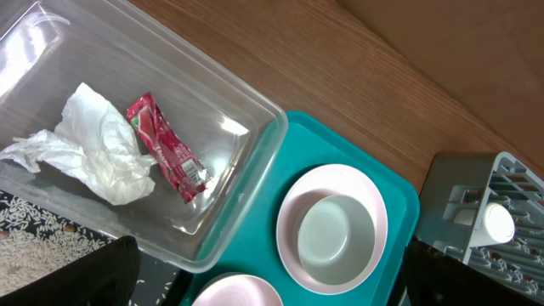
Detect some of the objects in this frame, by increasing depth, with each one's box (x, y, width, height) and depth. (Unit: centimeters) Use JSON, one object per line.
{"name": "crumpled white tissue", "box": [0, 83, 156, 122], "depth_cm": 28.9}
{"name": "clear plastic bin", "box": [0, 0, 287, 272], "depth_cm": 31.1}
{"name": "red snack wrapper", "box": [127, 93, 80, 110], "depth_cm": 32.0}
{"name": "white cup", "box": [454, 202, 61, 45], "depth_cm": 39.5}
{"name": "pink bowl", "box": [276, 164, 112, 131], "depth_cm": 41.0}
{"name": "teal tray", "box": [182, 111, 238, 195], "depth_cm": 41.5}
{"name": "white cup", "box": [298, 195, 79, 91], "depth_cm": 41.9}
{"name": "gray dish rack", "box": [416, 152, 128, 152], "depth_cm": 44.8}

